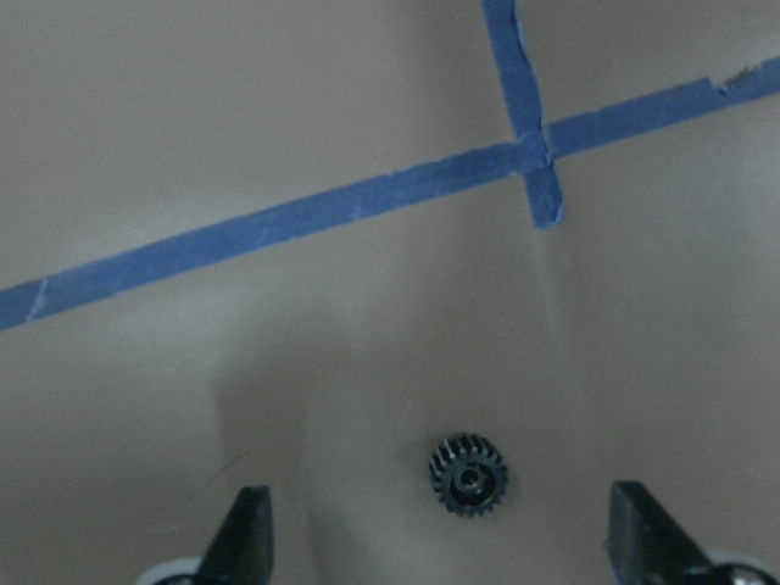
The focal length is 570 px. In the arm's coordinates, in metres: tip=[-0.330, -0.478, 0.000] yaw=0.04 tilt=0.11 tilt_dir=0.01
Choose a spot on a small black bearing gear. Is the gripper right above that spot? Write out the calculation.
Small black bearing gear: at (468, 475)
Where the gripper would land: (433, 488)
Offset right in the image ≈ 0.011 m
Offset up in the image ≈ 0.004 m
Image right, in the arm's axes = (cos(yaw), sin(yaw)) = (cos(0.04), sin(0.04)) = (0.999, 0.040)
Image up, in the arm's axes = (-sin(yaw), cos(yaw)) = (-0.040, 0.999)
Move = offset right · image right + offset up · image up = 0.011 · (0.999, 0.040) + 0.004 · (-0.040, 0.999) = (0.011, 0.004) m
Goal = tip + move = (-0.330, -0.478) + (0.011, 0.004) = (-0.319, -0.474) m
Distance to move = √(0.011² + 0.004²) = 0.012 m
Lined up (within 0.02 m)? 0.012 < 0.02, so yes
